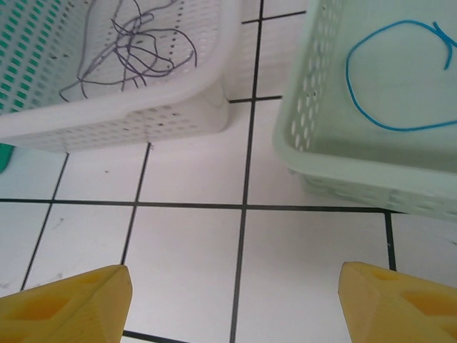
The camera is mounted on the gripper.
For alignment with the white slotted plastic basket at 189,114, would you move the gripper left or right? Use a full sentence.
Horizontally, the white slotted plastic basket at 189,114 is offset from the gripper to the left.
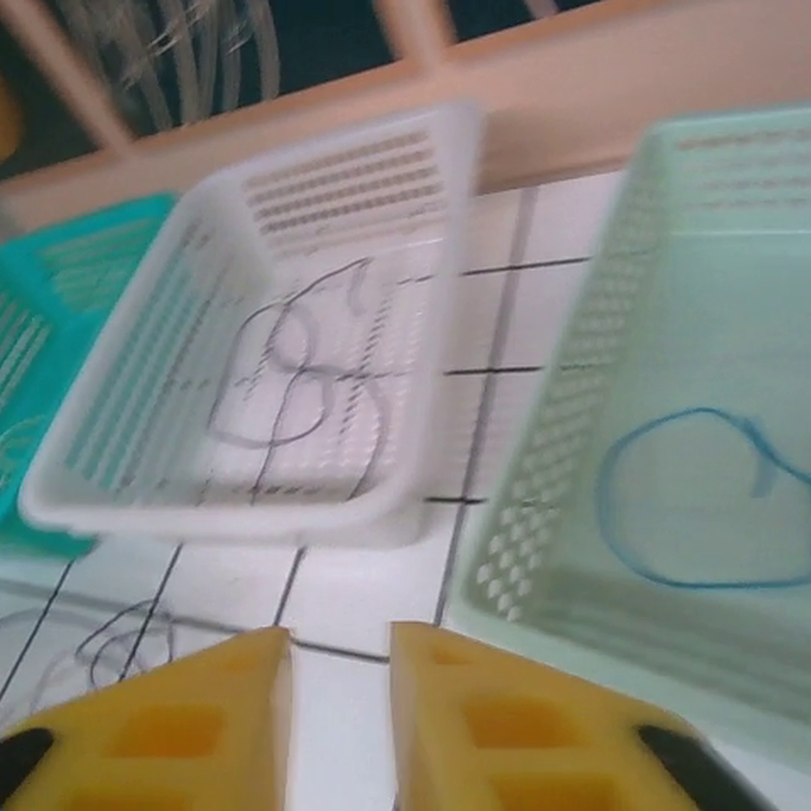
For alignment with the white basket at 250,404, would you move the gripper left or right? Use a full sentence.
Horizontally, the white basket at 250,404 is offset from the gripper to the left.
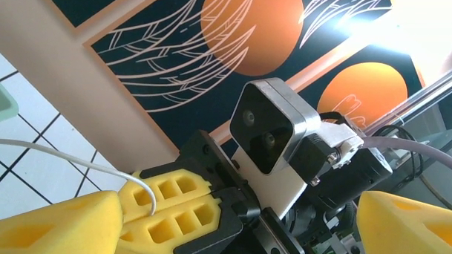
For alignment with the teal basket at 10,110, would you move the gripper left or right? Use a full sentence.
Horizontally, the teal basket at 10,110 is offset from the gripper to the left.
